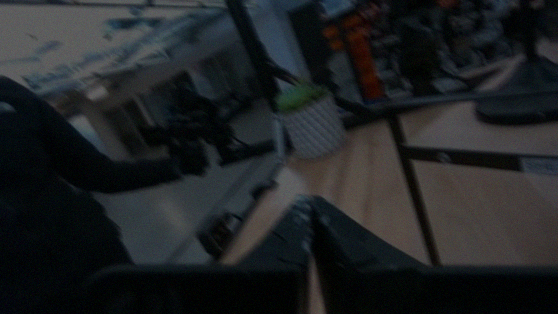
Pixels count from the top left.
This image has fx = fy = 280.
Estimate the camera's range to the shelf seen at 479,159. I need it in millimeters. Around 167 mm.
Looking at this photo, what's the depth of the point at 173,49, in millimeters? The depth is 4804 mm.
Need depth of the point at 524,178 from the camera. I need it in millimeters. Maybe 337 mm.
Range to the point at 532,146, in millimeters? 149 mm from the camera.
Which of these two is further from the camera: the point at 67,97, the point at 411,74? The point at 67,97.
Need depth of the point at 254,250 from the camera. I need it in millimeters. Close to 65 mm.
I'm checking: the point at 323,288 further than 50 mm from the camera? yes
